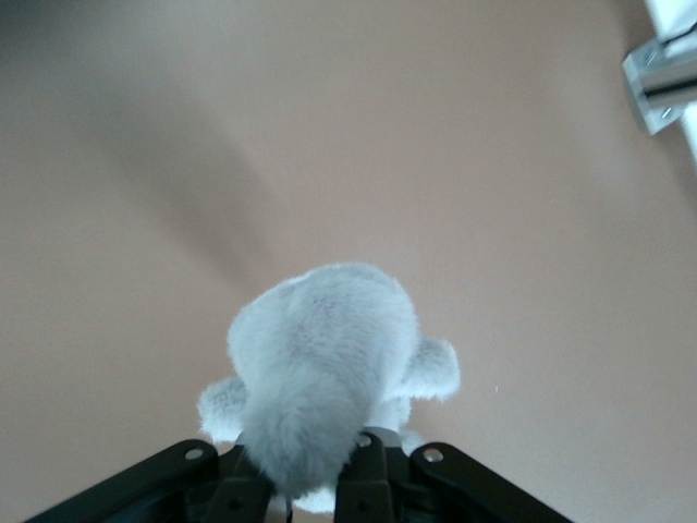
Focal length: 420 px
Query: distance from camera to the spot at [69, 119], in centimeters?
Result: The spot at [69, 119] sits about 33 centimeters away.
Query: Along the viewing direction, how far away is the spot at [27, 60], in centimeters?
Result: Its depth is about 32 centimeters.
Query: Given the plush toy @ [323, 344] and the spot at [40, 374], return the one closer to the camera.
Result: The plush toy @ [323, 344], it seems.
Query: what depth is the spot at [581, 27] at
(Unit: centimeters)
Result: Approximately 38 centimeters.
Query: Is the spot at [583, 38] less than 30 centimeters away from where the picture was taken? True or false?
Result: false
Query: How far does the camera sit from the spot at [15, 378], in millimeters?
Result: 356 millimeters.
